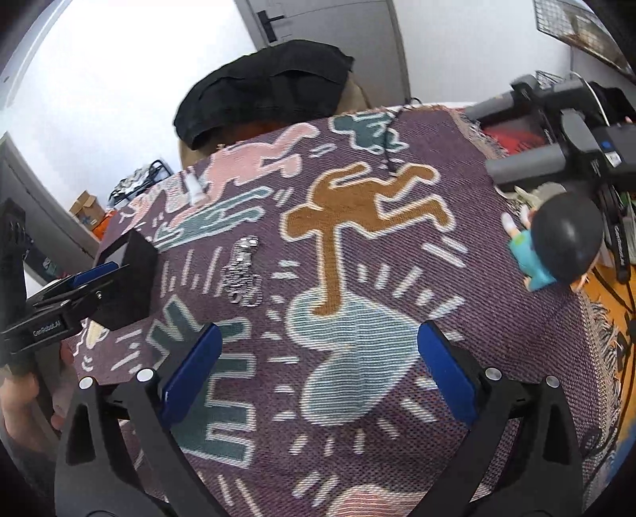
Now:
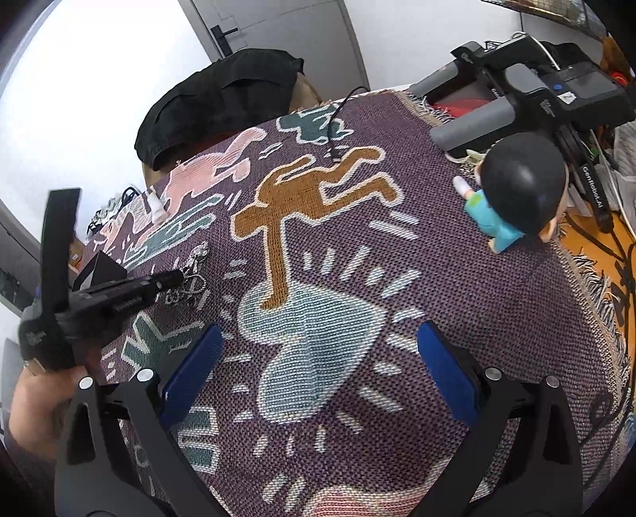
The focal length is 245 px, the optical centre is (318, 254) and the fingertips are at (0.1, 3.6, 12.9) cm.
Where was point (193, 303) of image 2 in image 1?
[237, 298]
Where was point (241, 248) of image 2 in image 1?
[292, 249]
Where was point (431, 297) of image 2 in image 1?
[471, 324]
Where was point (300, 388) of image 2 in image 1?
[346, 394]
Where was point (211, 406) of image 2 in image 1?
[251, 403]
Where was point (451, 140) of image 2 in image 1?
[502, 174]
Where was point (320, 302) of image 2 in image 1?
[372, 315]
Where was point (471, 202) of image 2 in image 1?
[516, 241]
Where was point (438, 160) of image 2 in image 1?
[488, 191]
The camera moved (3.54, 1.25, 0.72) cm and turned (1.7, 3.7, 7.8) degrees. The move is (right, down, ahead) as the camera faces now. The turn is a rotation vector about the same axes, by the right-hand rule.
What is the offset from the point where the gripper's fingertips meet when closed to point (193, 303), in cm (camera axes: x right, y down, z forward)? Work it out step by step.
Same point in image 1: (237, 298)
Lens distortion: too large to triangulate
Depth ≈ 21.5 cm
Right of the camera ≈ -12.2 cm
Down from the camera ≈ 4.8 cm
From the fingertips = (right, down, depth) − fingertips = (-12.2, 4.8, 21.5) − (0.1, 3.6, 12.9) = (-12.3, 1.2, 8.6) cm
Would the fingertips close on that exact spot? no
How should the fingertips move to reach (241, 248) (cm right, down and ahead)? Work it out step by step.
Same point in image 1: (292, 249)
Lens distortion: too large to triangulate
Depth ≈ 23.5 cm
Right of the camera ≈ -7.7 cm
Down from the camera ≈ -0.6 cm
From the fingertips = (right, down, depth) − fingertips = (-7.7, -0.6, 23.5) − (0.1, 3.6, 12.9) = (-7.8, -4.2, 10.6) cm
Would the fingertips close on that exact spot? no
